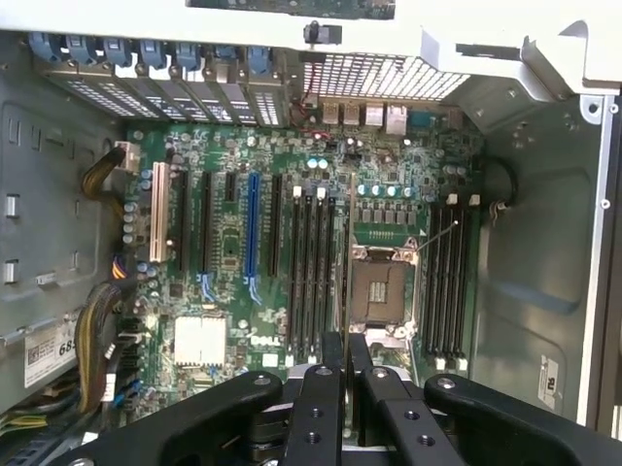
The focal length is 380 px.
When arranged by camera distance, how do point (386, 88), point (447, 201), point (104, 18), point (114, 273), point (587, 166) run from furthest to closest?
point (447, 201) > point (114, 273) > point (386, 88) > point (587, 166) > point (104, 18)

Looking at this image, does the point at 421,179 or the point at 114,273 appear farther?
the point at 421,179

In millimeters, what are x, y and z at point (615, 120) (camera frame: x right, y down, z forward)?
(166, -64, 206)

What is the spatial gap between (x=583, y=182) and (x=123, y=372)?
0.370m

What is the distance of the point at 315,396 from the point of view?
95mm

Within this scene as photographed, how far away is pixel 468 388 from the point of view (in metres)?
0.100

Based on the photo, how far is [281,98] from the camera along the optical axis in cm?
26.1

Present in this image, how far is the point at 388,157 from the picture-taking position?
33.6 cm

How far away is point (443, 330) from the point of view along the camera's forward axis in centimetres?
35.5

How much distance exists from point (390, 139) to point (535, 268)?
160 mm

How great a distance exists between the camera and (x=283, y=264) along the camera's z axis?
0.347 meters

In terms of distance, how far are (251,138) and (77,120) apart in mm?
134

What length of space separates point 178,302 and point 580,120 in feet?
1.085

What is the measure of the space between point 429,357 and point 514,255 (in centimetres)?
12.3

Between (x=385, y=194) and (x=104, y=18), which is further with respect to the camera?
(x=385, y=194)

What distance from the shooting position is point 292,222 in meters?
0.344

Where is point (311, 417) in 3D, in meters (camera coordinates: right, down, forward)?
(0.000, 0.040, 0.085)

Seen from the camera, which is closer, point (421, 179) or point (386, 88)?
point (386, 88)

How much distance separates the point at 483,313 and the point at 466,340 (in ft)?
0.104

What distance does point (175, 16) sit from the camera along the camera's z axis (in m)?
0.187

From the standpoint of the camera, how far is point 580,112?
0.675ft

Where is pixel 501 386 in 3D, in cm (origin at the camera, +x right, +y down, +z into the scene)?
(15.6, 12.2, 30.9)

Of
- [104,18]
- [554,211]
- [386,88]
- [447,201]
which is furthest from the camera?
[447,201]
